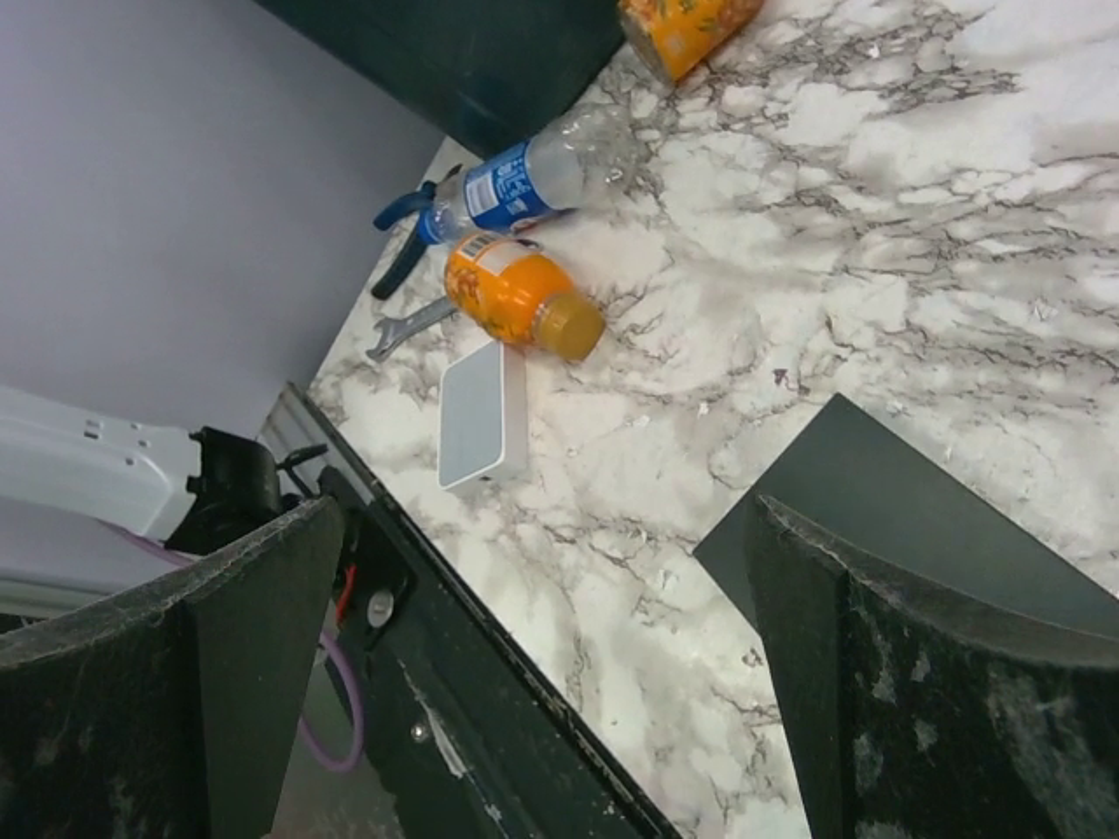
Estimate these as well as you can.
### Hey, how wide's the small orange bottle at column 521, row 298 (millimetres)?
Roughly 64mm.

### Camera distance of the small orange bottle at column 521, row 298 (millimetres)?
Roughly 441mm from the viewpoint.

